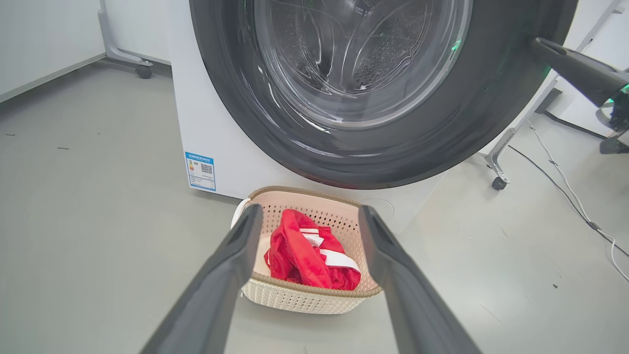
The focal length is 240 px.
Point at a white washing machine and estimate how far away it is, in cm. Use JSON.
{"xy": [344, 95], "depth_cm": 46.0}
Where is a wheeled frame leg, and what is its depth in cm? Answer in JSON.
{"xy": [501, 181], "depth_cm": 106.8}
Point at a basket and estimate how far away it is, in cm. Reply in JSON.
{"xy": [273, 293], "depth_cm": 38.3}
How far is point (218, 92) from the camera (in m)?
0.423
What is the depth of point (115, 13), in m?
0.907
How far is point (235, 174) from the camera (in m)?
0.576
